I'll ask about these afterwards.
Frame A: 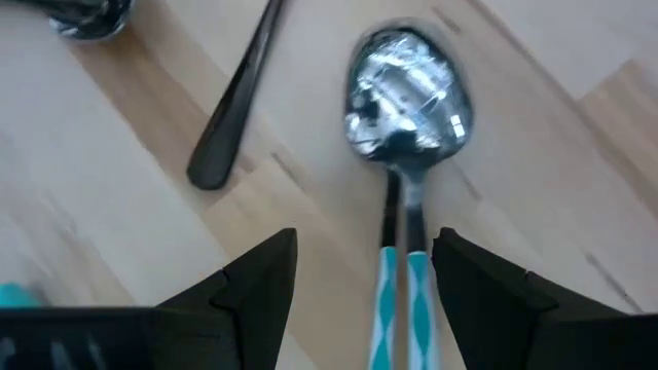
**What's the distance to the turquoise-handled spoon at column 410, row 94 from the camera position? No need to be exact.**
4in.

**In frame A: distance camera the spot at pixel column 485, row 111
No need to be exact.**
5in.

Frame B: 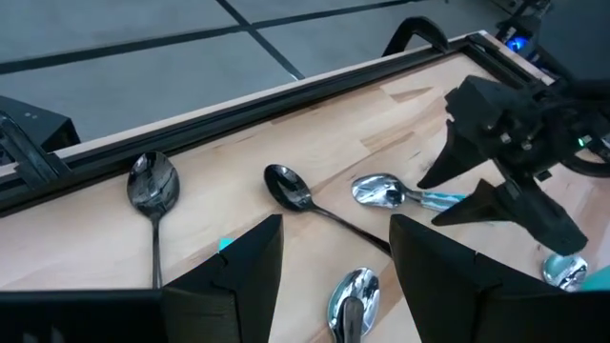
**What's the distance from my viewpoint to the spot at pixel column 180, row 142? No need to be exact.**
11in.

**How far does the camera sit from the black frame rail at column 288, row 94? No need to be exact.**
14in.

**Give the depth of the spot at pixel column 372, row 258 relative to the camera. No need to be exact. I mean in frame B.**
11in.

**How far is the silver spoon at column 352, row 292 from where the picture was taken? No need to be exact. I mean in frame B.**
10in.

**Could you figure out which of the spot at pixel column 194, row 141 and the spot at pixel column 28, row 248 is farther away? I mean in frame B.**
The spot at pixel column 194, row 141.

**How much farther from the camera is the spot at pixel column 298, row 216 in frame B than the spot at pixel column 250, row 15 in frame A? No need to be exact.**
6in.

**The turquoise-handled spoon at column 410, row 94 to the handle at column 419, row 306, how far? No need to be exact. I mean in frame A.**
3in.

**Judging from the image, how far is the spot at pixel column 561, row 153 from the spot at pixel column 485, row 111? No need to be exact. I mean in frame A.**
1in.

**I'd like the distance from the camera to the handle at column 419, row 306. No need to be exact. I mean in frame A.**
4in.

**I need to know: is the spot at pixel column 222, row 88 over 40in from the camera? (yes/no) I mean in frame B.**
Yes.

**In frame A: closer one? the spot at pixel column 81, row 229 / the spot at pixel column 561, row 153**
The spot at pixel column 561, row 153.

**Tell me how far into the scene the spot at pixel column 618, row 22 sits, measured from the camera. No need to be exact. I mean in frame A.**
4in.

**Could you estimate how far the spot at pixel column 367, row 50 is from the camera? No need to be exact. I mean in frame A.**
5in.

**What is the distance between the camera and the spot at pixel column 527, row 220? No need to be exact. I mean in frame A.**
4in.

